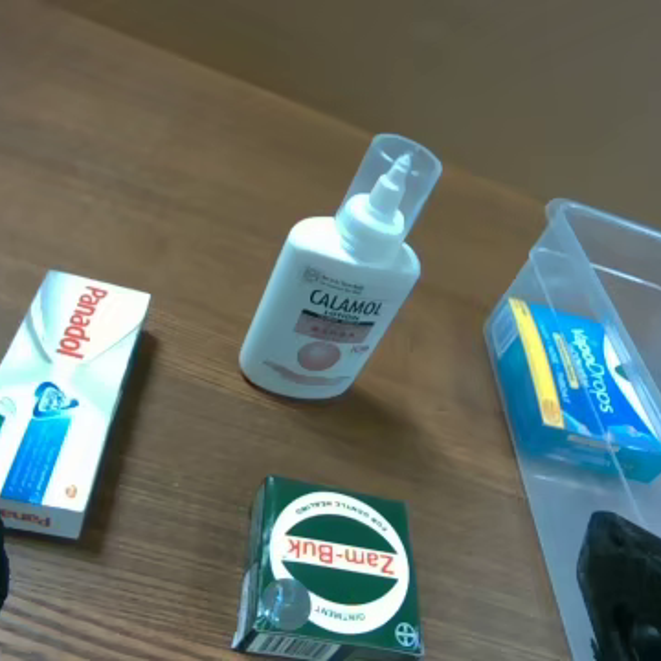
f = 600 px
Q1. Give me the fingertip distance to the small dark green Zam-Buk box located at (x=329, y=584). In centimeters, please. Tell me briefly.
A1. About 13.8 centimetres from the small dark green Zam-Buk box located at (x=329, y=584).

Q2. How much more must the gripper move forward for its fingers to be level with the small white bottle located at (x=346, y=272), in centimeters? Tell me briefly.
A2. 16.6 centimetres from the fingertips.

Q3. If you want to line up with the small white bottle located at (x=346, y=272), is it a left or a right move? Tell me briefly.
A3. Confirmed: right.

